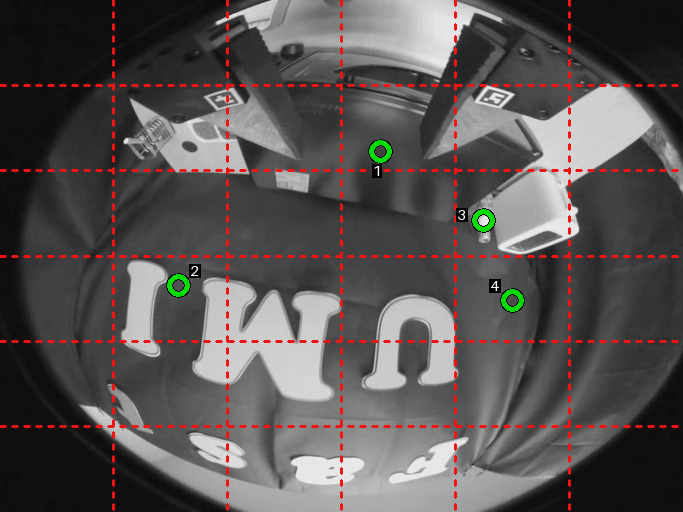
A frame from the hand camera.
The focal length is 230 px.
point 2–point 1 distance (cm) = 59.7
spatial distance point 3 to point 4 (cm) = 45.8
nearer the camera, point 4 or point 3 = point 3
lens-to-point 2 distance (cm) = 50.7
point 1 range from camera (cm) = 21.8
